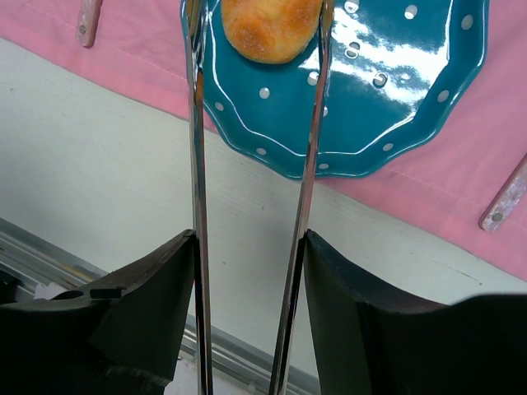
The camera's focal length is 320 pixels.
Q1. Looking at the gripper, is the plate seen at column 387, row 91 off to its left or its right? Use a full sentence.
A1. The side of the gripper that the plate is on is the right.

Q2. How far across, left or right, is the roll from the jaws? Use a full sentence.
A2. The sideways correction needed to align the end effector with the roll is 0.8 cm right.

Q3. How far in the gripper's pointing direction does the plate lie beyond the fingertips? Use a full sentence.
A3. The forward distance from the fingertips along the tool axis to the plate is 11.9 cm.

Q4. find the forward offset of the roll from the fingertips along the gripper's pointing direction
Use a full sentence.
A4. Along the gripper's pointing direction, the roll lies ahead of the fingertips by 12.3 cm.

